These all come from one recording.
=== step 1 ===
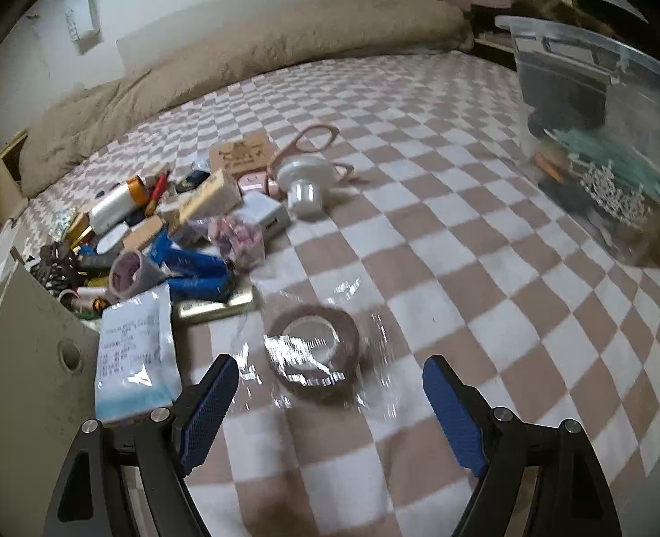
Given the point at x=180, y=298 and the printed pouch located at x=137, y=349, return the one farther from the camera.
point at x=180, y=298
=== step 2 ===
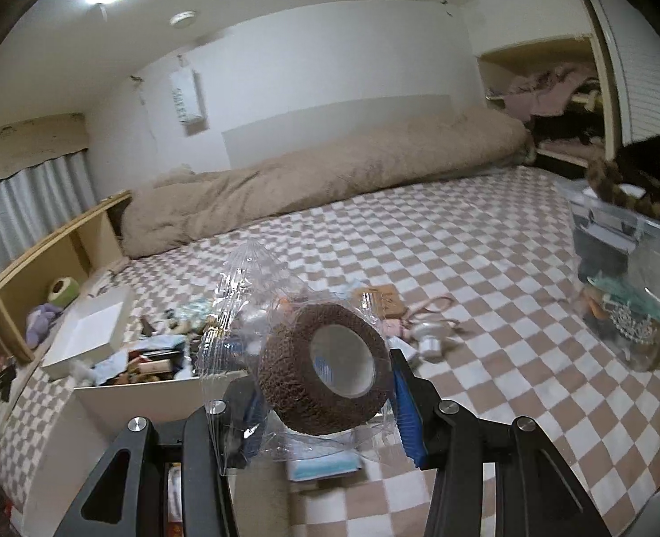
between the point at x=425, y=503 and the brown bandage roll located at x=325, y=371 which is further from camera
point at x=425, y=503
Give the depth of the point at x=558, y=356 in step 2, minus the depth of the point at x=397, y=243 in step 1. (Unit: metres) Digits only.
0.051
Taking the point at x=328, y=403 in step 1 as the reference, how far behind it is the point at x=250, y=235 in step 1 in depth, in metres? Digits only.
0.072
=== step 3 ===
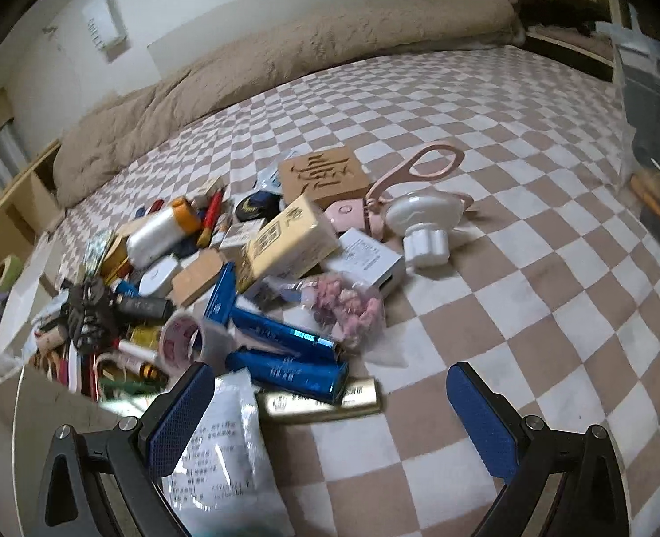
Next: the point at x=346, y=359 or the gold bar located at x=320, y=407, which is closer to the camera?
gold bar located at x=320, y=407
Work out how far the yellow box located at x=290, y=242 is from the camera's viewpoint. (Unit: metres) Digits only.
0.165
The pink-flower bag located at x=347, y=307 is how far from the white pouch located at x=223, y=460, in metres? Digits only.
0.105
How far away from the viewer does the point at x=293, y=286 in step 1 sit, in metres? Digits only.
0.188
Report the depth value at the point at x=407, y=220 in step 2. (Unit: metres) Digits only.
0.733
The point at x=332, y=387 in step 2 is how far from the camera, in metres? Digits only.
0.084
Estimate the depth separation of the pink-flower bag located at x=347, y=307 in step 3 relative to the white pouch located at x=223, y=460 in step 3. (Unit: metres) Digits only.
0.049
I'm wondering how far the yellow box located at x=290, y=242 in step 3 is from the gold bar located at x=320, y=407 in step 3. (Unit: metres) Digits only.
0.097
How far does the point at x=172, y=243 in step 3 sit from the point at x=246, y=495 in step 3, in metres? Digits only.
0.248
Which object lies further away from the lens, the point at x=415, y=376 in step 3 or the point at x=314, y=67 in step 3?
point at x=314, y=67 in step 3
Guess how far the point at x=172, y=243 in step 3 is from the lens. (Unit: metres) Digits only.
0.256
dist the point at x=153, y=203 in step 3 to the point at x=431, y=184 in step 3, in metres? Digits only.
0.423
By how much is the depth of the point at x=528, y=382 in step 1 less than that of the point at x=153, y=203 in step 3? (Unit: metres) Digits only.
0.274
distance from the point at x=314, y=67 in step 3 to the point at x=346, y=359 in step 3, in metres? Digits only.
0.829
